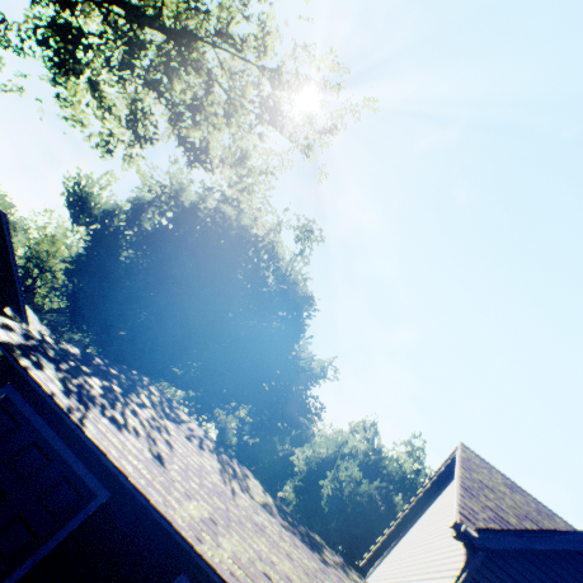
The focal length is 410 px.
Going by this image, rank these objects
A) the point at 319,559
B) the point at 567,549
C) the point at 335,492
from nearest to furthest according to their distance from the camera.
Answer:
the point at 567,549 → the point at 319,559 → the point at 335,492

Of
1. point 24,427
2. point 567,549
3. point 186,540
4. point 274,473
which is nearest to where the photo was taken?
point 186,540

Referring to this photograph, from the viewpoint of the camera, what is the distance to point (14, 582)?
265 inches

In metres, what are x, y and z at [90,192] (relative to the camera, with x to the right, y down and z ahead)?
(-16.72, -8.03, 36.84)

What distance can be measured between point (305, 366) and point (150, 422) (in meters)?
31.9

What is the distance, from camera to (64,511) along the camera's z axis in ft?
24.6

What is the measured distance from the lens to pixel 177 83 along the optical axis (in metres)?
11.3

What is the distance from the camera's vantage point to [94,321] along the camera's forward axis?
3083cm

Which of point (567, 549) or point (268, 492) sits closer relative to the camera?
point (567, 549)

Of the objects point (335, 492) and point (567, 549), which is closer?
point (567, 549)

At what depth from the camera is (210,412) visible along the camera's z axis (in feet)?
146

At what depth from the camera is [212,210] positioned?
117ft

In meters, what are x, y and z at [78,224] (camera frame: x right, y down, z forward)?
(-16.80, -5.06, 34.54)

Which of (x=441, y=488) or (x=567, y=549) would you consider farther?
(x=441, y=488)

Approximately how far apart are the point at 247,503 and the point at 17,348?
239 inches

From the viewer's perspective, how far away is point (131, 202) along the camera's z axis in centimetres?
3237

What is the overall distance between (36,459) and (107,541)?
228cm

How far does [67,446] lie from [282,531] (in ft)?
17.5

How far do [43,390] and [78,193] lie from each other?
31.5m

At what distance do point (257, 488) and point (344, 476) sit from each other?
93.6 ft

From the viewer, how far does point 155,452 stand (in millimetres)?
8463

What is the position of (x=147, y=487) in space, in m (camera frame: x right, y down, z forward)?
(-2.42, 3.35, 6.76)

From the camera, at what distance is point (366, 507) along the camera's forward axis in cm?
3471
